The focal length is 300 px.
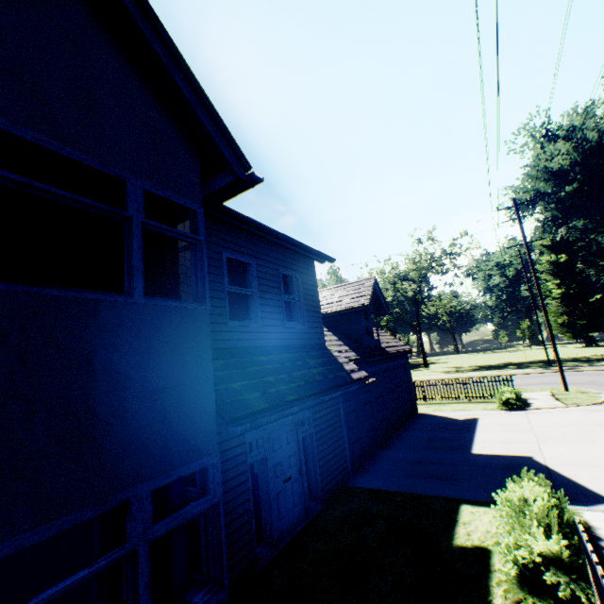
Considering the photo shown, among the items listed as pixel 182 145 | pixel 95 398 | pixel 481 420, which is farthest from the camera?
pixel 481 420

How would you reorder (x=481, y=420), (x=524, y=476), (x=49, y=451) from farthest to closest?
(x=481, y=420), (x=524, y=476), (x=49, y=451)

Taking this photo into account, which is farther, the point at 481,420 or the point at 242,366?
the point at 481,420

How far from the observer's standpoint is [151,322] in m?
3.54

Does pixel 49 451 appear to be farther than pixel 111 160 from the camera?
No

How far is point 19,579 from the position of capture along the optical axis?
6.07 metres

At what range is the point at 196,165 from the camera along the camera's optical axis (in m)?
4.70

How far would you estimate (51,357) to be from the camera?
106 inches

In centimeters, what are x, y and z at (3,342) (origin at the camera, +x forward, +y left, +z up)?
(245, 242, -32)

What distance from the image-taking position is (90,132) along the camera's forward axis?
3.39 metres

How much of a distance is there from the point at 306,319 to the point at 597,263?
61409 millimetres

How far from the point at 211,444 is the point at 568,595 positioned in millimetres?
4802

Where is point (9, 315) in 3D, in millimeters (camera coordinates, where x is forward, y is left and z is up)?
(2512, 2429, -114)

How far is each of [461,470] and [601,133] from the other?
183 ft

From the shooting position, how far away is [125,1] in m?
3.52

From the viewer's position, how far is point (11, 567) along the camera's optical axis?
654 cm

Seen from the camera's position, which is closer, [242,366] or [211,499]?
[211,499]

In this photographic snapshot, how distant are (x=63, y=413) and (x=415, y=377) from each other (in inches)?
1501

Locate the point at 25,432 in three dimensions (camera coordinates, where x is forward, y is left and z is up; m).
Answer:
(2.44, 2.24, -1.06)

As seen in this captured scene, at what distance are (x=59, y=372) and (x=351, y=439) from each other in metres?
8.82

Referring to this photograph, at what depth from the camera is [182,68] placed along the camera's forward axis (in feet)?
13.2

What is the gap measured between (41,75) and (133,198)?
136 centimetres

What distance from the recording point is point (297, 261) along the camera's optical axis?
9047 millimetres
